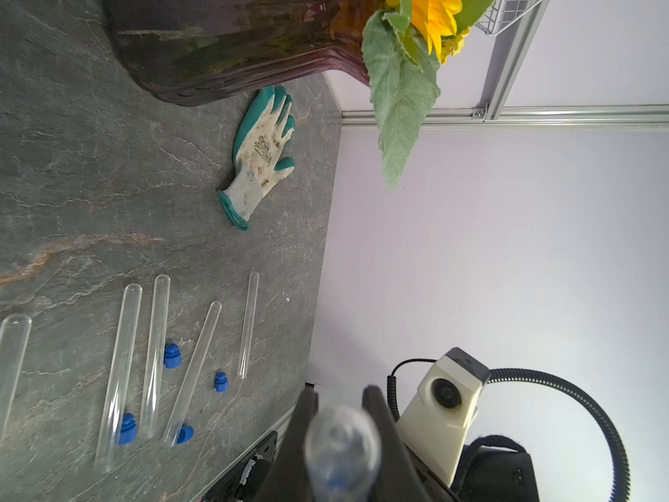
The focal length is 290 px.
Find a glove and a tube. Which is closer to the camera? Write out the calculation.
Glove: at (267, 125), depth ≈ 41.8 cm
Tube: at (130, 309), depth ≈ 25.6 cm
Comparison: 25.6 < 41.8
Answer: tube
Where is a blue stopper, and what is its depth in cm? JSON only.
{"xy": [173, 359], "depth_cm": 30.0}
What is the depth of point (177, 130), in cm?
29.3
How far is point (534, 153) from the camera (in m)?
0.71
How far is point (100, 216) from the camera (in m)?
0.23
